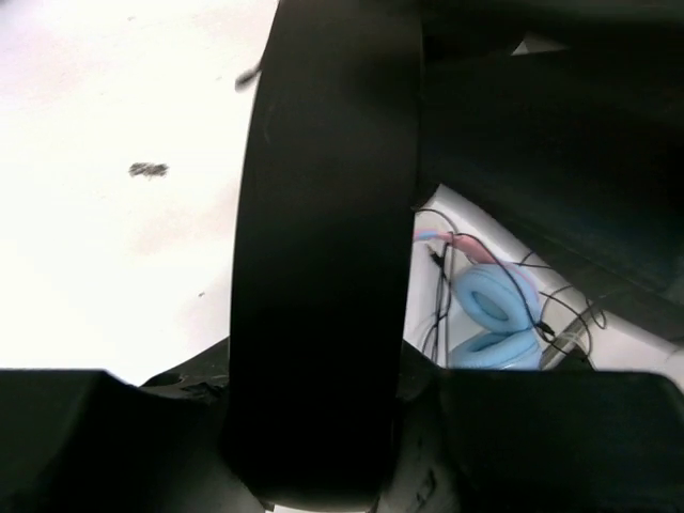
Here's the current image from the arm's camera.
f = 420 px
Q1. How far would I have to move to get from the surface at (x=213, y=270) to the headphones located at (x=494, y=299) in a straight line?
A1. 27.5 centimeters

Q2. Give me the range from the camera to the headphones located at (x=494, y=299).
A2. 42.5 centimeters

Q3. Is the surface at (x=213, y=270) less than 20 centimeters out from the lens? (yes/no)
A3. no

